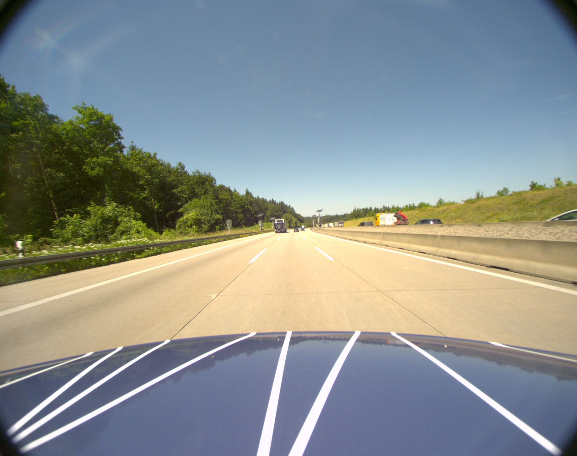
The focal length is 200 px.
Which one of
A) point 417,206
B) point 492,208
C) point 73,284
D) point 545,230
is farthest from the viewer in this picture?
point 417,206

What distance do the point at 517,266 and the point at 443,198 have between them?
61.3 metres

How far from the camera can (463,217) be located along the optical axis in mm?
38980

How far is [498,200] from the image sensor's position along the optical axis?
36.0 meters

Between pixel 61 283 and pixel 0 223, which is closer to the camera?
pixel 61 283

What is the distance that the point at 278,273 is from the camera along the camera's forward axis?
736cm

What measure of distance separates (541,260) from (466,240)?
2.50 m

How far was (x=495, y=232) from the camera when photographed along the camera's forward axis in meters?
9.66

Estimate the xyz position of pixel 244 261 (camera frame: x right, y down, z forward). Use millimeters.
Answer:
(-2281, 1601, 10273)

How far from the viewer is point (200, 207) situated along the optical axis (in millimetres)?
41688

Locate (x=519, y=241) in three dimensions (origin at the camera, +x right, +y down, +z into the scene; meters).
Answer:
(8.43, 0.41, 7.42)

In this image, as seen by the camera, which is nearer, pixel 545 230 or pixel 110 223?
pixel 545 230

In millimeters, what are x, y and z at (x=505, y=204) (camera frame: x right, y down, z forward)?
(35687, -4172, 33543)

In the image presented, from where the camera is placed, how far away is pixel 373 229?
934 inches

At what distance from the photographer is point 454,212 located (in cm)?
4340

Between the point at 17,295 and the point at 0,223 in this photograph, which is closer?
the point at 17,295

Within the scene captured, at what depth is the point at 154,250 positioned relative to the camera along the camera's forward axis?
42.1 ft

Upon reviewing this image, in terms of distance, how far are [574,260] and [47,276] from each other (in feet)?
52.1

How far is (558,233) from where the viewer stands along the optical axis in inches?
297

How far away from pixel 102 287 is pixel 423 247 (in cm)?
1357

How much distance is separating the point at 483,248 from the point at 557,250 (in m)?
2.07

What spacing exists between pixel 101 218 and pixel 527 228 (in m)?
28.2

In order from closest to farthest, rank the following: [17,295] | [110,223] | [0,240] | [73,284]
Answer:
[17,295]
[73,284]
[0,240]
[110,223]
